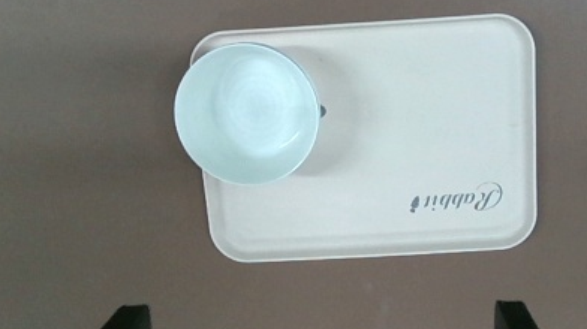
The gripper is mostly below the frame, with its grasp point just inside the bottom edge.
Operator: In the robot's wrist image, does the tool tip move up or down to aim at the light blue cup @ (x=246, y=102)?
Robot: Up
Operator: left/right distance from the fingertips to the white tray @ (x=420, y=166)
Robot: Right by 63 millimeters
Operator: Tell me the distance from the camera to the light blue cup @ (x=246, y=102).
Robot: 516 millimeters
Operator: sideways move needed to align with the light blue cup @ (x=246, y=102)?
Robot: Left by 93 millimeters
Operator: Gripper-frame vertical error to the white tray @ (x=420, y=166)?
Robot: Down by 37 millimeters
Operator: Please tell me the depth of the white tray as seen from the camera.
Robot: 538 millimeters
